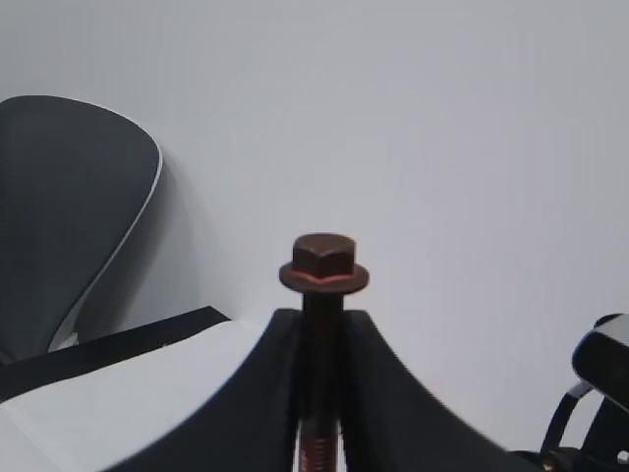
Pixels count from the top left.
**quick q: the bolt at x=323, y=265 under 2 inches from the cam?
[A] Yes
[B] No**
B

**the depth at pixel x=327, y=431?
[A] 7.4 inches
[B] 1.6 inches
[C] 2.6 inches
[D] 4.4 inches**
D

**How far does the camera sit from pixel x=55, y=59?
[A] 80.5 inches
[B] 40.9 inches**
B

**how far is the bolt at x=323, y=265 from pixel x=182, y=453 in real life
[A] 2.0 inches
[B] 4.1 inches
[C] 0.9 inches**
A

**Which would the camera see as farther away: pixel x=182, y=453 or pixel x=164, y=144?
[A] pixel x=182, y=453
[B] pixel x=164, y=144**
B

**From the camera, how far is pixel x=177, y=192?
[A] 23.7 inches
[B] 35.4 inches
[C] 10.6 inches
[D] 15.9 inches**
B

**From the camera, how far is pixel x=8, y=26?
[A] 43.6 inches
[B] 74.8 inches**
A

